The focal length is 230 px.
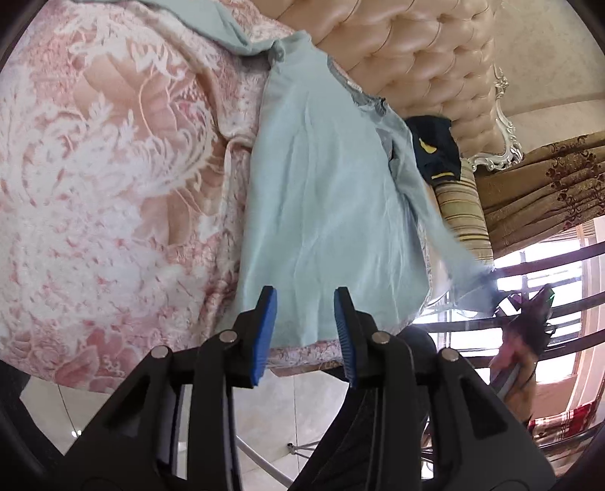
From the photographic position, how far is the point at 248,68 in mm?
217

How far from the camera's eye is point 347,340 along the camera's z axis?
8.0 cm

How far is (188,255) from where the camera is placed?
0.14 meters

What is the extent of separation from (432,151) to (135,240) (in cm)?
91.6

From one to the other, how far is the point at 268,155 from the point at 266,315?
13.5cm

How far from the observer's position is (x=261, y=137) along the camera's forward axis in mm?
185

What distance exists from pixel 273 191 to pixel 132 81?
0.483 feet

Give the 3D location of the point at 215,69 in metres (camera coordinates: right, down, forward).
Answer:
(-0.091, -0.171, 0.179)

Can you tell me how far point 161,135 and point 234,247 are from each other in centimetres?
9.9

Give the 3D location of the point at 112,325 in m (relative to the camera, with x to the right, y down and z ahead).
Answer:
(-0.108, 0.049, 0.091)

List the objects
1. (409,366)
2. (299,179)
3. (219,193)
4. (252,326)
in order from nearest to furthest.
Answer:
1. (409,366)
2. (252,326)
3. (219,193)
4. (299,179)

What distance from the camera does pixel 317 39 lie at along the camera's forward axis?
431 mm

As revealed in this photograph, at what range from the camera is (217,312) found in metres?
0.15

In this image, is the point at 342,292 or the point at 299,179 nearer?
the point at 342,292

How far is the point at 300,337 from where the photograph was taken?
0.564 ft

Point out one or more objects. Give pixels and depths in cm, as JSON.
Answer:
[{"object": "pink floral bedspread", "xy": [114, 181], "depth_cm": 10.0}, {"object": "pale blue-green shirt", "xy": [333, 211], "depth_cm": 22.5}]

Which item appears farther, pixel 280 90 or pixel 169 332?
pixel 280 90

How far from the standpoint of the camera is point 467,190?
80.4 centimetres
